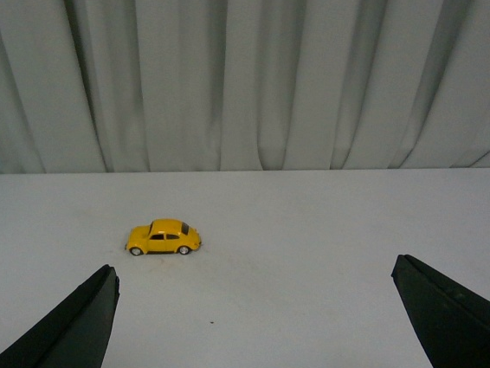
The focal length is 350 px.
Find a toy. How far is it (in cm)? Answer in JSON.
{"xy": [165, 235], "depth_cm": 46.6}
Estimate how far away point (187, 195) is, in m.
0.64
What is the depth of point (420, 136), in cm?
62.9
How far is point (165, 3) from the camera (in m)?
0.50
